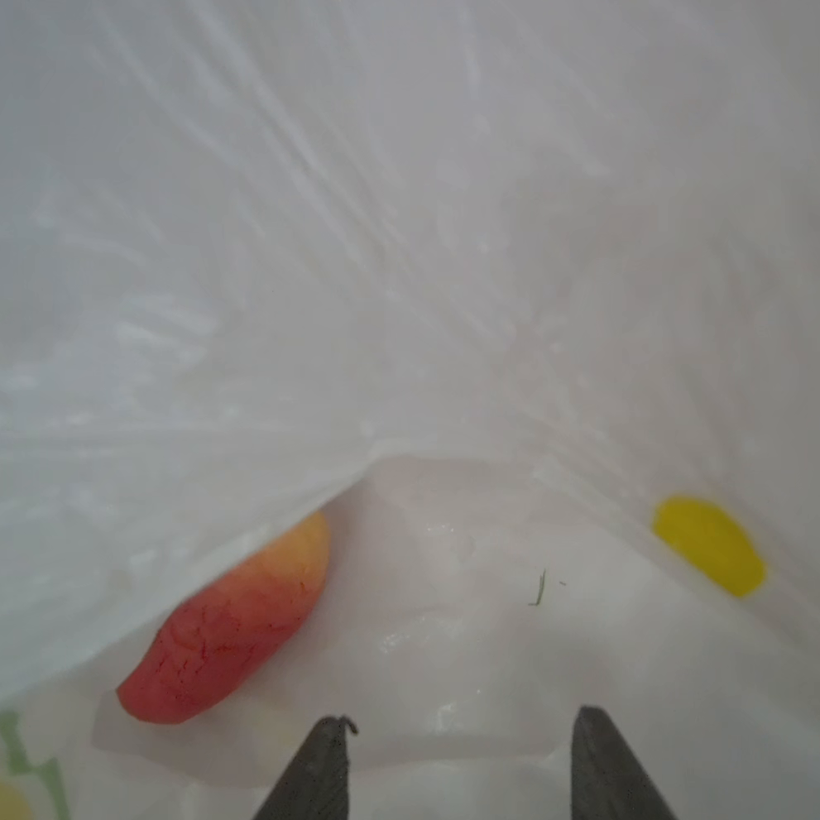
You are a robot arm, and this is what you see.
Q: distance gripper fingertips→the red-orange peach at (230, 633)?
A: 84 mm.
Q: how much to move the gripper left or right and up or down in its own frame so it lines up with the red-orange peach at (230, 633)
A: Left 53 mm, down 34 mm.
